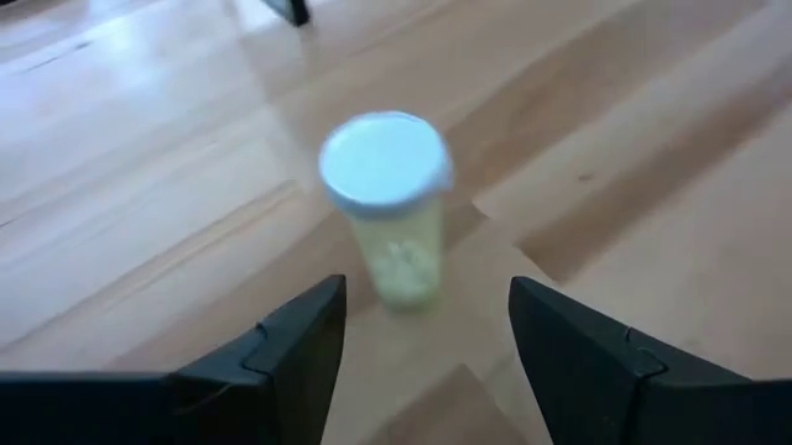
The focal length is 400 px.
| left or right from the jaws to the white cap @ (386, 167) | Left |
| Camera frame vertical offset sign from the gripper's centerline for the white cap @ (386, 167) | Up |
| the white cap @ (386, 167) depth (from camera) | 83 mm |
